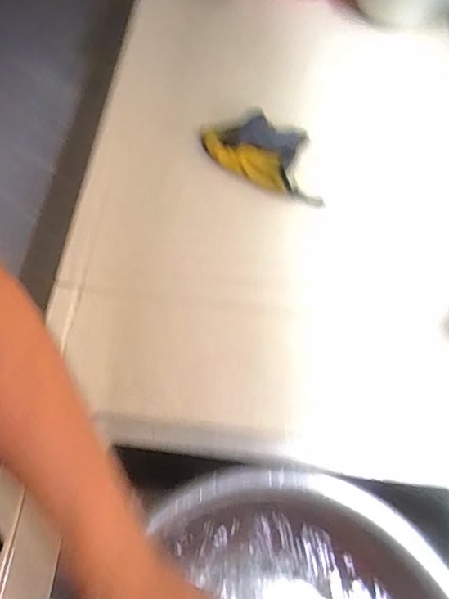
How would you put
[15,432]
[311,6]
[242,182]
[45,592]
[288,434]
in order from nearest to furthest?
[15,432], [45,592], [288,434], [242,182], [311,6]

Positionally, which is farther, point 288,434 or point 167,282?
point 167,282

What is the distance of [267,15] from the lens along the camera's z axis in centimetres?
102.2

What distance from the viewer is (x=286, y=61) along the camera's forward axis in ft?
3.451

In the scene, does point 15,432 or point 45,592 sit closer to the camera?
point 15,432

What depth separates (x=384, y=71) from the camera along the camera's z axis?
3.139ft

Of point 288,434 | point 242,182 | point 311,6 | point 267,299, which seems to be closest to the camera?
point 288,434

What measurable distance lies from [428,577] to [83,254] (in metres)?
0.486

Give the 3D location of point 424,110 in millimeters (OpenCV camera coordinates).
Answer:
(361, -342, 908)

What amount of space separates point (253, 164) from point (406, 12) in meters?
0.474

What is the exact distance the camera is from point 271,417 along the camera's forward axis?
22.19 inches

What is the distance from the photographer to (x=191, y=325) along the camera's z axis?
0.608 metres

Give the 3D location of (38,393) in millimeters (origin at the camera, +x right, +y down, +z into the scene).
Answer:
(-120, 60, 324)

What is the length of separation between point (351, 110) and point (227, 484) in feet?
2.620

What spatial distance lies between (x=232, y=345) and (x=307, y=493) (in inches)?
6.75

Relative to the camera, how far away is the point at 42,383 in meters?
0.328

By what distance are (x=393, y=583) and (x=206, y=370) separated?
302 millimetres

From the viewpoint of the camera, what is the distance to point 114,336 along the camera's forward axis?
1.937ft

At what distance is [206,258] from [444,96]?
572 mm

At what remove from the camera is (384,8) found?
2.958 ft

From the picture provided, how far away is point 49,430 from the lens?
12.71 inches

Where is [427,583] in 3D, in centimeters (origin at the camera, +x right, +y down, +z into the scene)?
(18.2, 25.5, 50.1)

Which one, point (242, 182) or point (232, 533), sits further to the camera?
point (242, 182)
